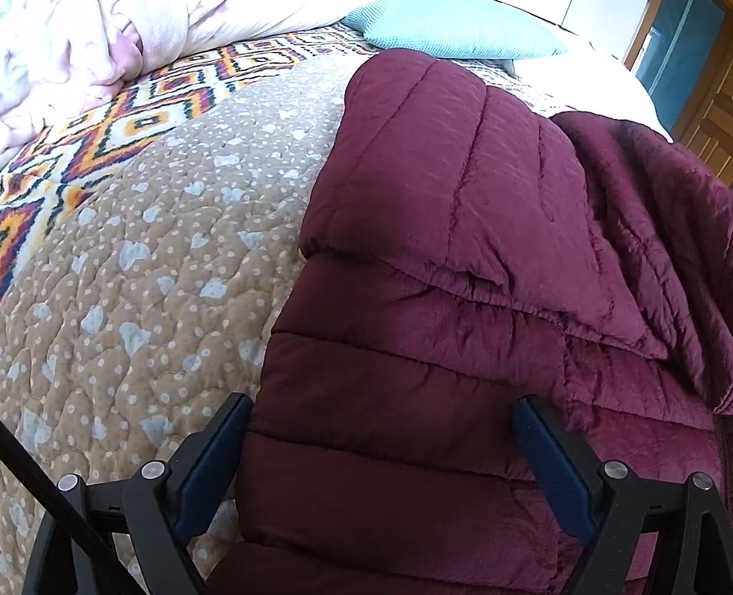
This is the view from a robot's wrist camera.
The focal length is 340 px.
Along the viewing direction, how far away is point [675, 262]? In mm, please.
Approximately 115 mm

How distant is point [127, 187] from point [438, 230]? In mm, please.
Approximately 190 mm

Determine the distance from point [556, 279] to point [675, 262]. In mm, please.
Approximately 78 mm

